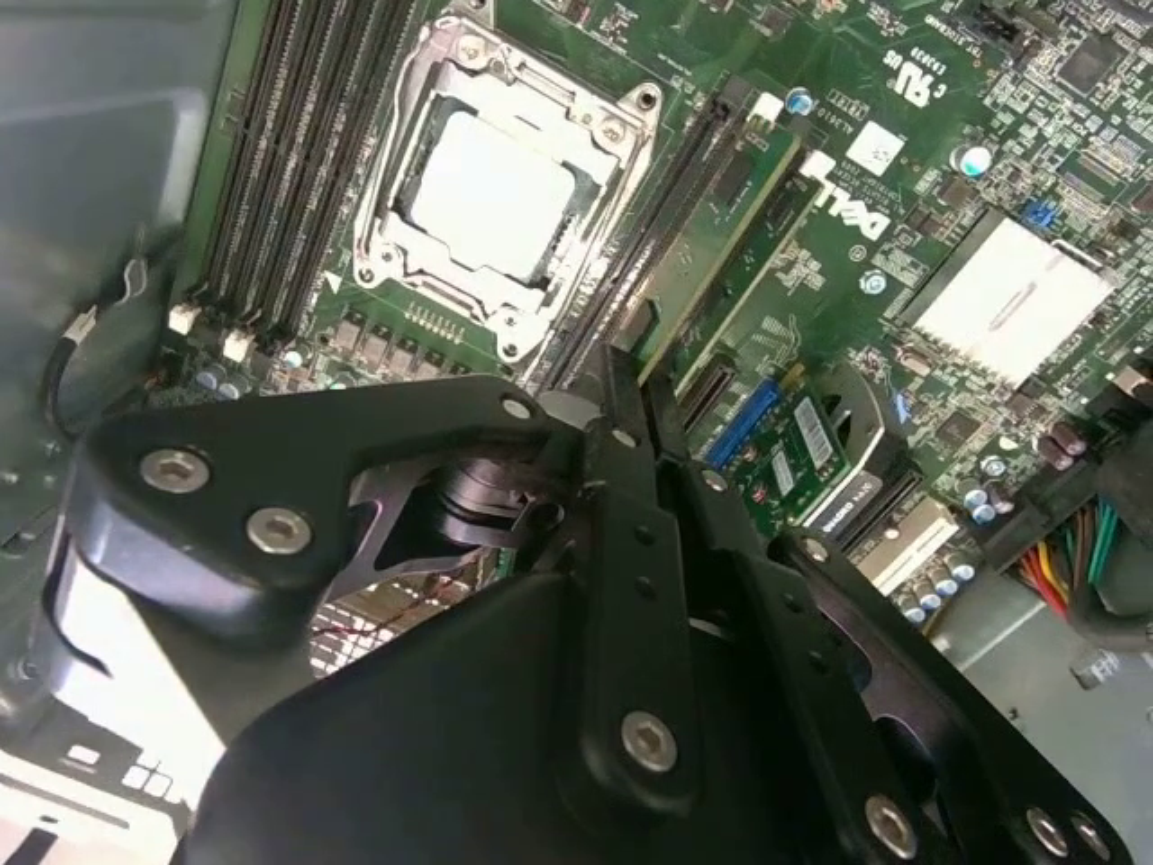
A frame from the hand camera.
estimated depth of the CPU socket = 218 mm
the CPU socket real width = 76 mm
